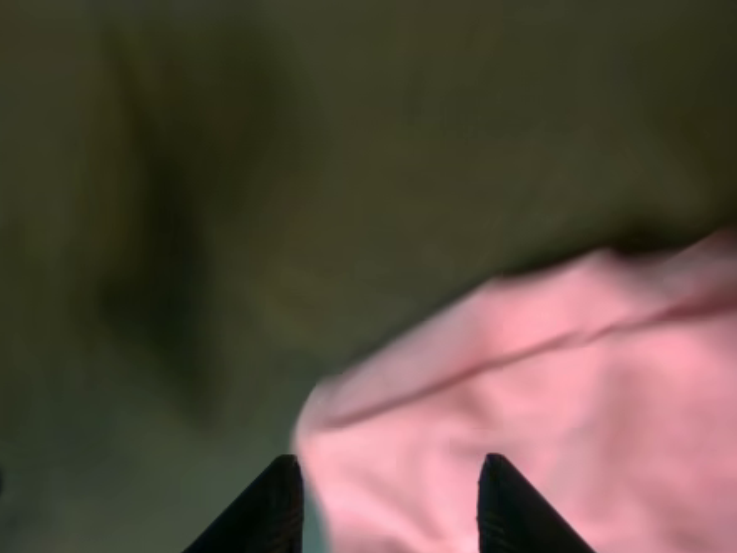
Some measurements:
### Robot, is the pink fabric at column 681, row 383 under 80 mm from your finger tips?
a. Yes
b. No
b

